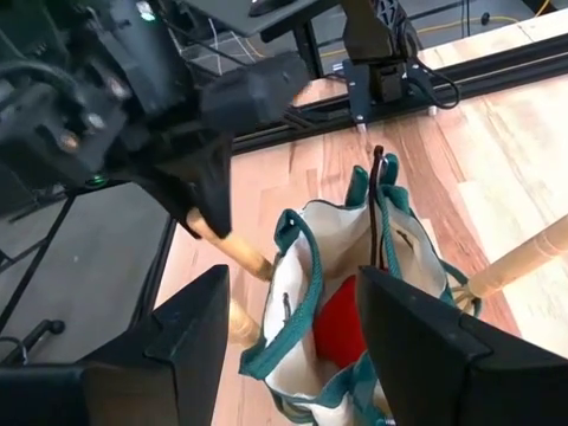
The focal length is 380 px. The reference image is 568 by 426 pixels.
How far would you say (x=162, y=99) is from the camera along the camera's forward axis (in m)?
0.20

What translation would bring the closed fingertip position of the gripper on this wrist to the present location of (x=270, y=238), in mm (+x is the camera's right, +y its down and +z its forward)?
(-23, 16, 413)

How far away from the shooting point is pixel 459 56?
2.205 feet

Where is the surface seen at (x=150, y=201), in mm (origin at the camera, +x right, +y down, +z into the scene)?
(-757, -64, 2132)

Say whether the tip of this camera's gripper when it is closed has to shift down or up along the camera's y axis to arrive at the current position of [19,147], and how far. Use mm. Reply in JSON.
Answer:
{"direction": "up", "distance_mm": 44}

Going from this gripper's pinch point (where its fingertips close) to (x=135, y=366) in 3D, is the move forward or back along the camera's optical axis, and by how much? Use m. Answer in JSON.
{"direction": "back", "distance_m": 0.056}

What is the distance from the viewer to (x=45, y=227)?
2281mm

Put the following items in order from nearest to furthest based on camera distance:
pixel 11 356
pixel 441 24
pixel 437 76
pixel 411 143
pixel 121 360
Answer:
pixel 121 360, pixel 411 143, pixel 437 76, pixel 11 356, pixel 441 24

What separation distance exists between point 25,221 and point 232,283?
2.53 meters

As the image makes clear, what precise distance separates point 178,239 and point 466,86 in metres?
0.50

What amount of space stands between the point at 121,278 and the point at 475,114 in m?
1.67

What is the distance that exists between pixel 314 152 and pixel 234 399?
38.4 centimetres

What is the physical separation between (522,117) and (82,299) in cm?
185.6

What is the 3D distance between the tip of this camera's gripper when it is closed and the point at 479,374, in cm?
5.8

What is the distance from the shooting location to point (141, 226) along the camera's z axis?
2.00 metres

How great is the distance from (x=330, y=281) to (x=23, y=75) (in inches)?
12.83

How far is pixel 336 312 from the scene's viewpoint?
0.37 metres

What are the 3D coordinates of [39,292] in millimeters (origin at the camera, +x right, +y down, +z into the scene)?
(-1259, 412, 1886)

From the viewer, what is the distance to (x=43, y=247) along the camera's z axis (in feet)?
7.05

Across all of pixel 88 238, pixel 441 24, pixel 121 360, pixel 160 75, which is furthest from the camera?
pixel 441 24

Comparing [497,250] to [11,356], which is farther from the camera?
[11,356]

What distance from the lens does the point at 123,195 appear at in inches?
88.70

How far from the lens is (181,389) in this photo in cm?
6.0

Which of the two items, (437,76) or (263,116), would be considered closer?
(263,116)

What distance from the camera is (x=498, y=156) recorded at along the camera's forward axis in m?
0.50

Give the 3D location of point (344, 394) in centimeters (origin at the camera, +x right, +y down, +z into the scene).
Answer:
(3.7, 11.3, 23.8)

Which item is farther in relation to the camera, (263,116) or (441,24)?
(441,24)
